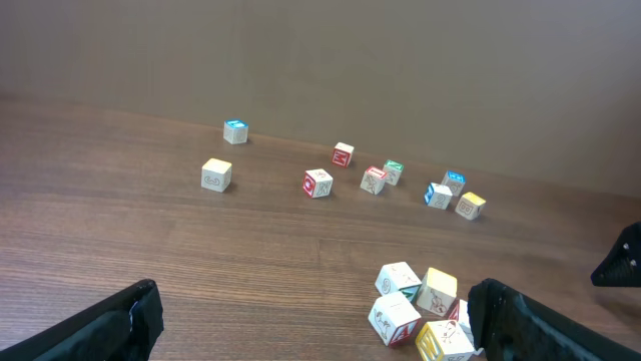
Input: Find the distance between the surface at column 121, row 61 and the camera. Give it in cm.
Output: 53.7
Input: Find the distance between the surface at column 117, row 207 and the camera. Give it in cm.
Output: 35.7
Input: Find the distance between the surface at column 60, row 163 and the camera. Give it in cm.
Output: 40.1
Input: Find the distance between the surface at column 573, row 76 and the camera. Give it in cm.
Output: 61.4
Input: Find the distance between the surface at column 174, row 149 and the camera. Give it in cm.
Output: 49.4
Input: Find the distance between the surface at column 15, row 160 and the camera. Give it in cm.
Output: 38.5
